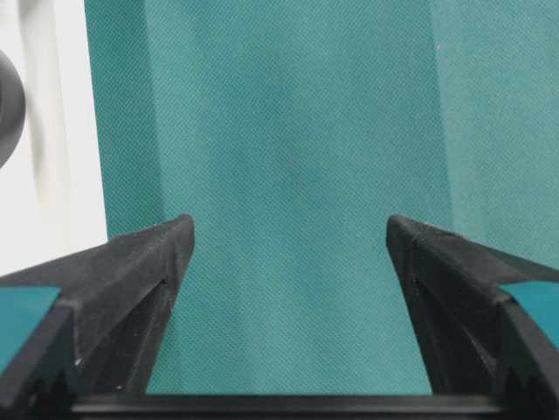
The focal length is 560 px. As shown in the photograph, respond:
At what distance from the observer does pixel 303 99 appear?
22.9 centimetres

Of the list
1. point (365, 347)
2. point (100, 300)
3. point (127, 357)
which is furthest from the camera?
point (365, 347)

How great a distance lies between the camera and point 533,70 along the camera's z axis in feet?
0.744

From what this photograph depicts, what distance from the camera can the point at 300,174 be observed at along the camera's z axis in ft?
0.746

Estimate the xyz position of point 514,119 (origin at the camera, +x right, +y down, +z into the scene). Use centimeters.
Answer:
(9.9, -3.5, 22.6)

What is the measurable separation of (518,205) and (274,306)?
106mm

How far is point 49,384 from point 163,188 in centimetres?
14.5

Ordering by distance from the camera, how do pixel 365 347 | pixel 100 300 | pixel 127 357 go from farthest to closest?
pixel 365 347 > pixel 127 357 > pixel 100 300

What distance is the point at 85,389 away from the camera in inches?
4.04

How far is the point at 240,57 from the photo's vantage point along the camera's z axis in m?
0.231

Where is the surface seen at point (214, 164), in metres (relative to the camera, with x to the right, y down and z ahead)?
(-0.023, -0.017, 0.229)

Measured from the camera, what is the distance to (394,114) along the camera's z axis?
0.228 m

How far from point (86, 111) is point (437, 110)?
13.6cm

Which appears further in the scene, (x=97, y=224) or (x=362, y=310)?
(x=362, y=310)

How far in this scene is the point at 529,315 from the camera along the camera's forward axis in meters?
0.090

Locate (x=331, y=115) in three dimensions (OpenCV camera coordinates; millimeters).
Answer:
(25, -37, 229)

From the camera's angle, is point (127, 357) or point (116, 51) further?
point (116, 51)

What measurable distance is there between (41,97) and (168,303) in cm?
13.0

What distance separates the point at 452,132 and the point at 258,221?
8.7 centimetres

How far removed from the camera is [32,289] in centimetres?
9.9

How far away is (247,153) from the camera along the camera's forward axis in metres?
0.229

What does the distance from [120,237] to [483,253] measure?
3.32 inches

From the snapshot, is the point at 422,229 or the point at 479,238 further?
the point at 479,238
